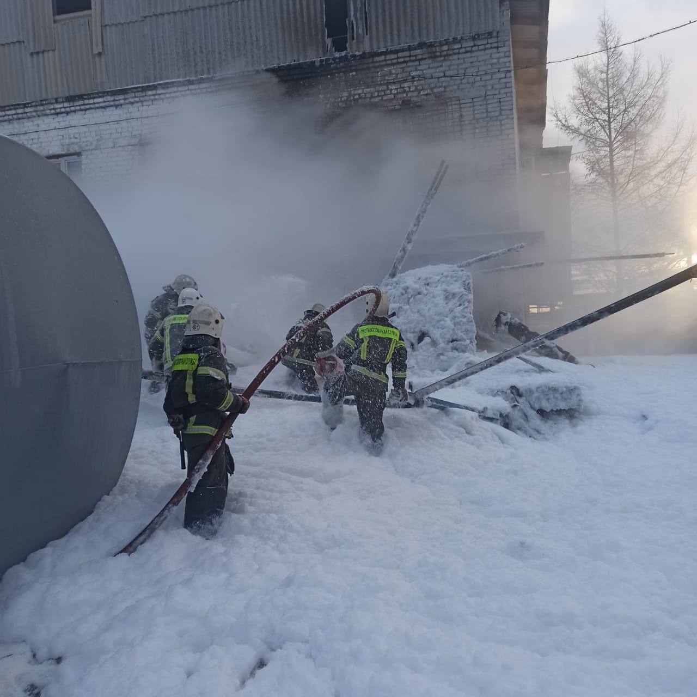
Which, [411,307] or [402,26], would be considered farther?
[402,26]

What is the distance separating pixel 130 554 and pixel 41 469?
25.5 inches

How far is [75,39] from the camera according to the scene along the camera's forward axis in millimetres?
10555

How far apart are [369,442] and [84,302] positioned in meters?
2.44

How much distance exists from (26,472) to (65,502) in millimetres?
409

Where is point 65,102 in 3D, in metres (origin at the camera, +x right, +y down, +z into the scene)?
(-5.95, -5.17, 10.85)

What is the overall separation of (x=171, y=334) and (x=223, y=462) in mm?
2454

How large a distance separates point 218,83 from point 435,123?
172 inches

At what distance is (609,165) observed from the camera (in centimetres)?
1564

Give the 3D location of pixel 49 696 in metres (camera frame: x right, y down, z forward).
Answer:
(-1.14, 1.33, 1.98)

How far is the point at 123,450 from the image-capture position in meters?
3.41

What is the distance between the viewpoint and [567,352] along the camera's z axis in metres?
7.76

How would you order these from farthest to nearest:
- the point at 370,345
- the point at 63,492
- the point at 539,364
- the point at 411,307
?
the point at 411,307
the point at 539,364
the point at 370,345
the point at 63,492

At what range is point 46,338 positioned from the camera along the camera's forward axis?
8.52 feet

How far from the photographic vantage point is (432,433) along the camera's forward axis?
4.59m

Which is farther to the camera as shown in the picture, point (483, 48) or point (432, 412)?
point (483, 48)

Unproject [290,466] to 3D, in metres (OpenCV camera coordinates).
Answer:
(-0.44, 0.91, 3.96)

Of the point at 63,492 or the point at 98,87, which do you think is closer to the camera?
the point at 63,492

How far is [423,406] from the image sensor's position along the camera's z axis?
4.84m

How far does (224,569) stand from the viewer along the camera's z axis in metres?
2.64

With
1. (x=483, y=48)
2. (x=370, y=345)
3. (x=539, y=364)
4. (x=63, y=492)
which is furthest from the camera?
(x=483, y=48)

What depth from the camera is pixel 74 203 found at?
9.89 feet

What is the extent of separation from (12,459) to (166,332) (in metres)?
2.97
